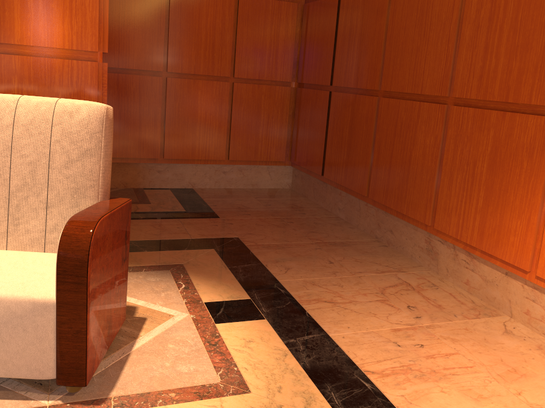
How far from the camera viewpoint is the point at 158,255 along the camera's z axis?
329 centimetres

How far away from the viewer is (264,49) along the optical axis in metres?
5.08

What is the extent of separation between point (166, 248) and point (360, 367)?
1.66 metres

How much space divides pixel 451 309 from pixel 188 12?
3.45 m

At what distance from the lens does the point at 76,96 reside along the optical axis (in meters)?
2.61

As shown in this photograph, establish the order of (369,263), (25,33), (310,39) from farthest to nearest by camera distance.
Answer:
1. (310,39)
2. (369,263)
3. (25,33)

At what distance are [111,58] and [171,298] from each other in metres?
2.77

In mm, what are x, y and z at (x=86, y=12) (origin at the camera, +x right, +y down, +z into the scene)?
(-885, -912, 2533)

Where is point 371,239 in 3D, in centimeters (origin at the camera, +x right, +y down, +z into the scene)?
(74, 27, 396)

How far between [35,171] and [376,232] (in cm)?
258

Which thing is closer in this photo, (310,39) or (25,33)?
(25,33)

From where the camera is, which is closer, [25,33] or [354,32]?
[25,33]

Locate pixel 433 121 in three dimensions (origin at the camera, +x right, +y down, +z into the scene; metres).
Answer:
(0.99, -0.51, 3.26)

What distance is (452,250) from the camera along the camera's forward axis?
10.5ft

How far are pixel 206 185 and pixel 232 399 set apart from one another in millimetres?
3511

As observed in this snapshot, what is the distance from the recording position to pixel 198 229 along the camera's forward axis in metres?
3.88

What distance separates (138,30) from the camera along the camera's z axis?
466 cm

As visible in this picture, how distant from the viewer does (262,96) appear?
17.0 ft

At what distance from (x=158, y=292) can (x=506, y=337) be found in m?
1.71

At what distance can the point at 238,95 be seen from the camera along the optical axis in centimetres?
511

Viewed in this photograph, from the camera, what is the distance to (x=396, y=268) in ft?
11.1

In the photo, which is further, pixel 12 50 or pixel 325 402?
pixel 12 50

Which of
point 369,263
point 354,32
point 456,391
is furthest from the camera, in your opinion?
point 354,32
